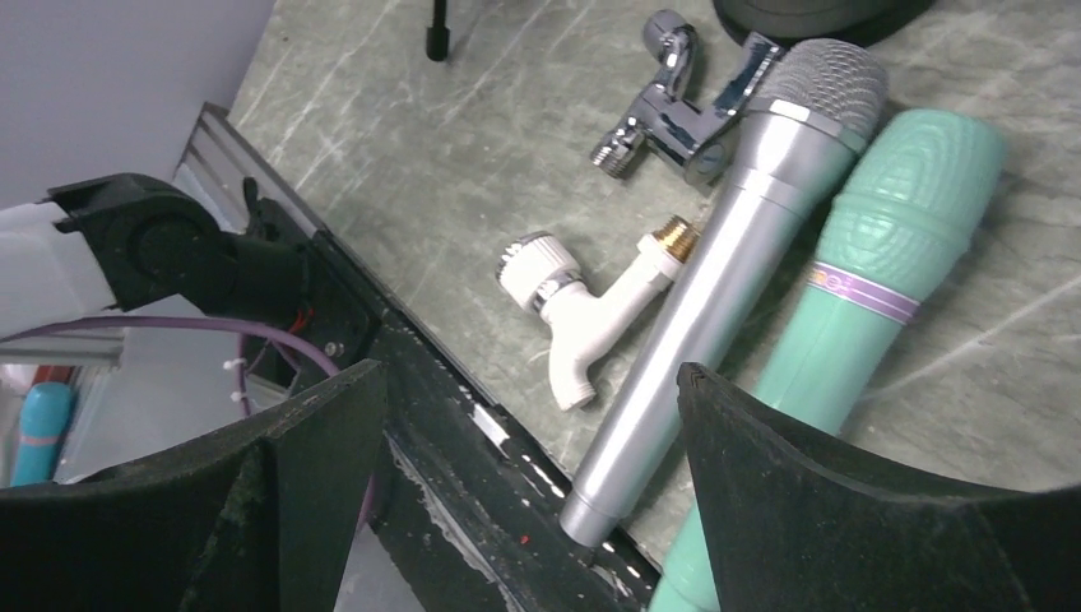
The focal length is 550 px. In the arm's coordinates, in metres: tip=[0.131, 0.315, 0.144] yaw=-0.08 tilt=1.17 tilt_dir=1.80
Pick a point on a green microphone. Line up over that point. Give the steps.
Green microphone: pixel (880, 255)
Where the gripper would land: (704, 390)
Gap right in the picture: about 0.079 m
Gap up in the picture: about 0.042 m
Picture right, in the arm's axes = (cos(yaw), sin(yaw)) = (cos(-0.08), sin(-0.08)) = (0.997, -0.080)
Picture up, in the arm's axes = (-sin(yaw), cos(yaw)) = (0.080, 0.997)
Move = gap right * picture right + gap up * picture up = 0.079 * (0.997, -0.080) + 0.042 * (0.080, 0.997) = (0.082, 0.036) m
Target = tip + move = (0.131, 0.315) + (0.082, 0.036) = (0.213, 0.351) m
Distance to move = sqrt(0.082^2 + 0.036^2) = 0.090 m
Lined up already (within 0.02 m)? 0.090 >= 0.02, so no
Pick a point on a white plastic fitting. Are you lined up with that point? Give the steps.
White plastic fitting: pixel (581, 300)
Where the gripper would land: (704, 390)
Gap right in the picture: about -0.051 m
Gap up in the picture: about 0.044 m
Picture right, in the arm's axes = (cos(yaw), sin(yaw)) = (cos(-0.08), sin(-0.08)) = (0.997, -0.080)
Picture up, in the arm's axes = (-sin(yaw), cos(yaw)) = (0.080, 0.997)
Move = gap right * picture right + gap up * picture up = -0.051 * (0.997, -0.080) + 0.044 * (0.080, 0.997) = (-0.047, 0.048) m
Target = tip + move = (0.131, 0.315) + (-0.047, 0.048) = (0.084, 0.363) m
Distance to move = sqrt((-0.047)^2 + 0.048^2) = 0.067 m
Lined up (within 0.02 m)? 0.067 >= 0.02, so no
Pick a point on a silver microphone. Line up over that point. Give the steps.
Silver microphone: pixel (727, 268)
Where the gripper would land: (704, 390)
Gap right in the picture: about 0.024 m
Gap up in the picture: about 0.047 m
Picture right, in the arm's axes = (cos(yaw), sin(yaw)) = (cos(-0.08), sin(-0.08)) = (0.997, -0.080)
Picture up, in the arm's axes = (-sin(yaw), cos(yaw)) = (0.080, 0.997)
Move = gap right * picture right + gap up * picture up = 0.024 * (0.997, -0.080) + 0.047 * (0.080, 0.997) = (0.028, 0.045) m
Target = tip + move = (0.131, 0.315) + (0.028, 0.045) = (0.159, 0.360) m
Distance to move = sqrt(0.028^2 + 0.045^2) = 0.053 m
Lined up already (within 0.02 m)? 0.053 >= 0.02, so no
